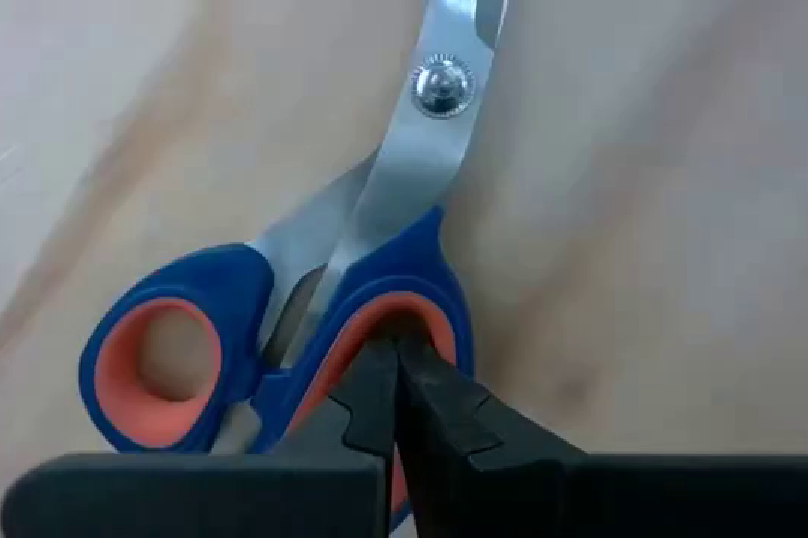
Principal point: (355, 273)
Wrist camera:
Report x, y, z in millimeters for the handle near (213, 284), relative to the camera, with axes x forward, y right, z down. (110, -32, 3)
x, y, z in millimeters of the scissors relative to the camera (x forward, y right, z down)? (107, 2, -10)
